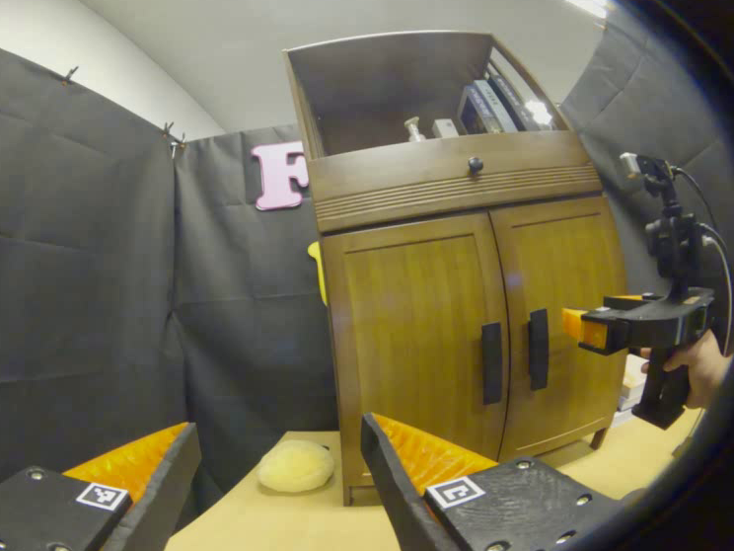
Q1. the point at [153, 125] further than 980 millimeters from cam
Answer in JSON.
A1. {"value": true}

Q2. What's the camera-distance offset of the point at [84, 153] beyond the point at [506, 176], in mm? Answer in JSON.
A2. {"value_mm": 278}

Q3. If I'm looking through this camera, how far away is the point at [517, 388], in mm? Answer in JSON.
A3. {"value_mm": 520}

